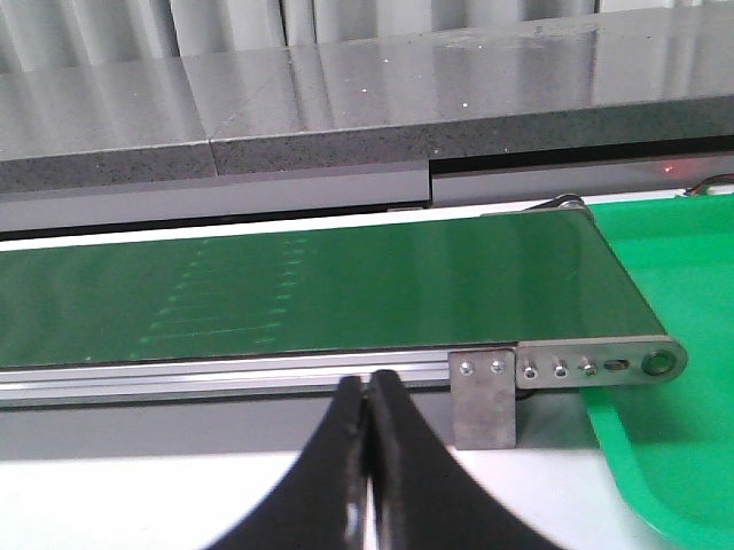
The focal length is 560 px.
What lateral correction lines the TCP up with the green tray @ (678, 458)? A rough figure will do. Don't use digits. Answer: Right by sixteen centimetres.
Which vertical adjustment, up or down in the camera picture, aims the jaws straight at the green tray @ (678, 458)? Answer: Down.
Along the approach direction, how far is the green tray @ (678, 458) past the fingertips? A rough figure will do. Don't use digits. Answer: Fifteen centimetres.
